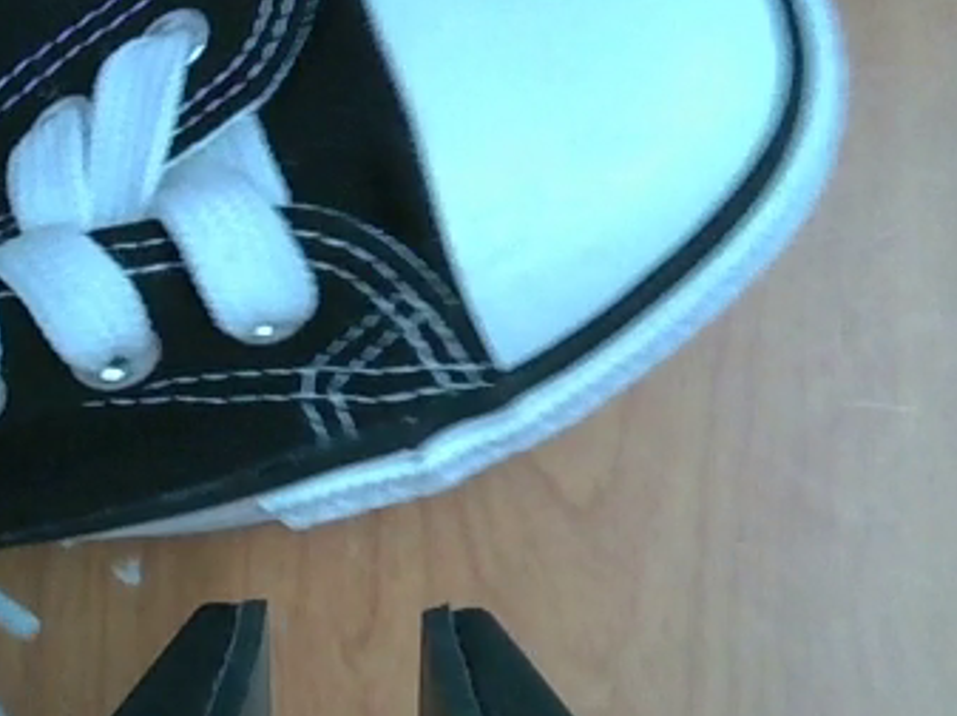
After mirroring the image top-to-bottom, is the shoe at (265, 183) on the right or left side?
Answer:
left
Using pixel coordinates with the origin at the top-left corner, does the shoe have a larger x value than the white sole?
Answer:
no
